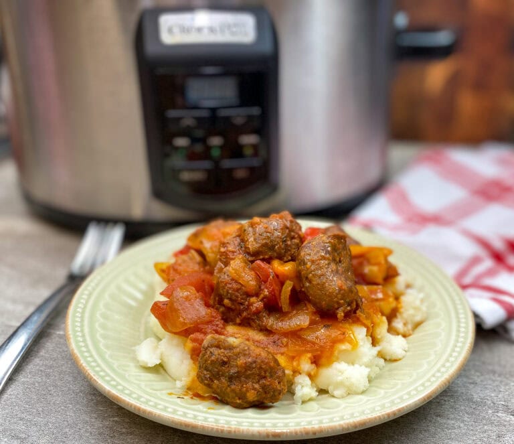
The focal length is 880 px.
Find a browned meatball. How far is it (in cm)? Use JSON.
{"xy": [240, 372], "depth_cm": 45.5}
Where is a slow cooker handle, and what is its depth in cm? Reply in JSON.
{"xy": [421, 40], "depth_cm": 75.0}
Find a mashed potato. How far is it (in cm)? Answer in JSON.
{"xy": [306, 373], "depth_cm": 47.7}
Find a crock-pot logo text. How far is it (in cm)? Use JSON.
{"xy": [207, 27], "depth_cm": 62.7}
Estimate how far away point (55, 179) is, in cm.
69.9
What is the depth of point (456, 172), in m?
0.83
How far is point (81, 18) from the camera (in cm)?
62.9
